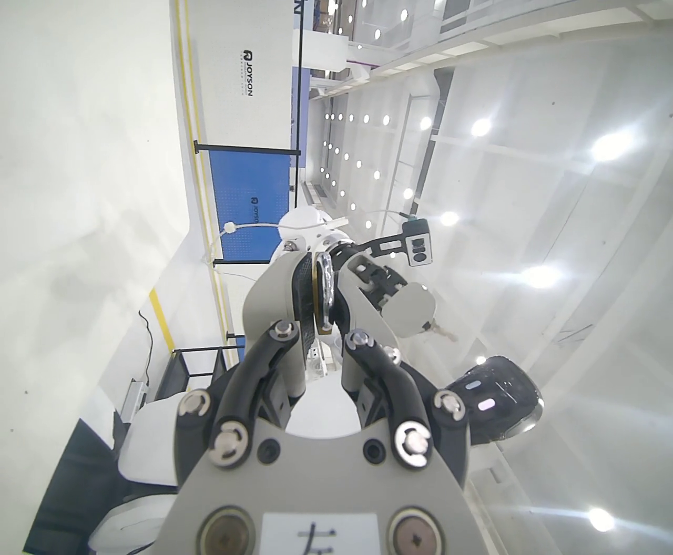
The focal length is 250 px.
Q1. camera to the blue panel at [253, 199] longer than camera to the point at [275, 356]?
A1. yep

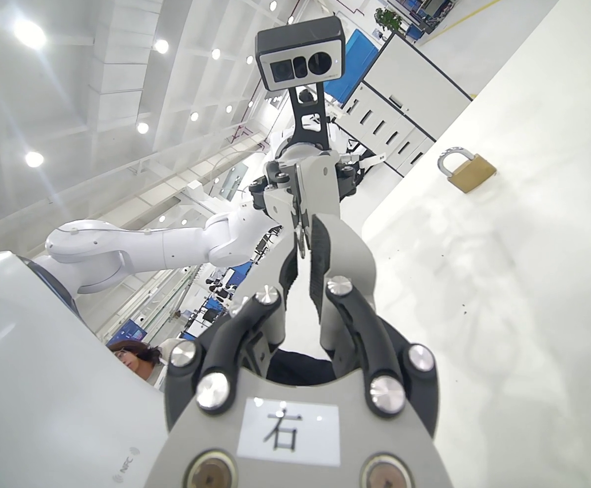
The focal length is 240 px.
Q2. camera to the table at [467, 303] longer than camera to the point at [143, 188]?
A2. nope

